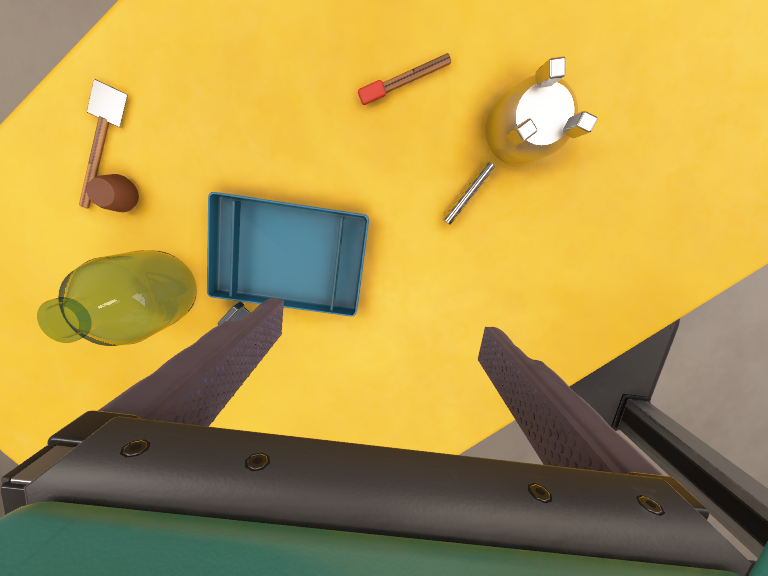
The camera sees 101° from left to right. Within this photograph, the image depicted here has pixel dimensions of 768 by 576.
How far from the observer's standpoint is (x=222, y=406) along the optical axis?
0.128 metres

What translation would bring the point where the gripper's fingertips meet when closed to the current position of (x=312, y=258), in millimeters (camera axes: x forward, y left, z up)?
(272, 106, 71)

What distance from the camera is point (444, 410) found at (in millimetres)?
547

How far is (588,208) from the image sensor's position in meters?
0.467

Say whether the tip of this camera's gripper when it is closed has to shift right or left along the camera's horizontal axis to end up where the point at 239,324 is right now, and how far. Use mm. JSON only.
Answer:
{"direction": "left", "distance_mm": 69}

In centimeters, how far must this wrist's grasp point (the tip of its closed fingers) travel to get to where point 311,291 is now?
30.6

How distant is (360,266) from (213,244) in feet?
0.699

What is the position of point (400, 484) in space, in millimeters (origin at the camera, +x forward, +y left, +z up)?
(64, -3, -39)

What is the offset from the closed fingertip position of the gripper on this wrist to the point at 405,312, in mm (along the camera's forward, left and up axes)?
(298, -34, -11)

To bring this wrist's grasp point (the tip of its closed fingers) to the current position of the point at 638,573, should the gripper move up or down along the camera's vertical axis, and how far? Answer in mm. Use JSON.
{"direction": "down", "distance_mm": 20}

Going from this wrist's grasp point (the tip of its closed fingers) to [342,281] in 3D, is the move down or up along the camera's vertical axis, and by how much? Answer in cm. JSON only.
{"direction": "up", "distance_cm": 3.7}

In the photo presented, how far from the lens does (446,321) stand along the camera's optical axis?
1.667 ft

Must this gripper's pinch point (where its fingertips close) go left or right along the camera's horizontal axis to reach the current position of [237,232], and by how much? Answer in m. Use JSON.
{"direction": "left", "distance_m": 0.206}

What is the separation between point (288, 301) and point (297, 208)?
0.460 feet

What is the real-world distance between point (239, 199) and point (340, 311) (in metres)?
0.216

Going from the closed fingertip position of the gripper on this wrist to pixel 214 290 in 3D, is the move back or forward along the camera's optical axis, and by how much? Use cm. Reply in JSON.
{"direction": "forward", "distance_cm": 27.5}

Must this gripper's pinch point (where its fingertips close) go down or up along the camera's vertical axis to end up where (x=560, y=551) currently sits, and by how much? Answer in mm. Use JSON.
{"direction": "down", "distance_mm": 20}

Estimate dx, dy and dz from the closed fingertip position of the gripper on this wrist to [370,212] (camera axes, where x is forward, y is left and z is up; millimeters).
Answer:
(260, 19, 137)

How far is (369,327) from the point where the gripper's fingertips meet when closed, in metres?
0.306

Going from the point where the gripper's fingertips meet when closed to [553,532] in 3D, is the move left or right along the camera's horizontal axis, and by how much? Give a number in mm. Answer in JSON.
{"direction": "right", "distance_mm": 31}
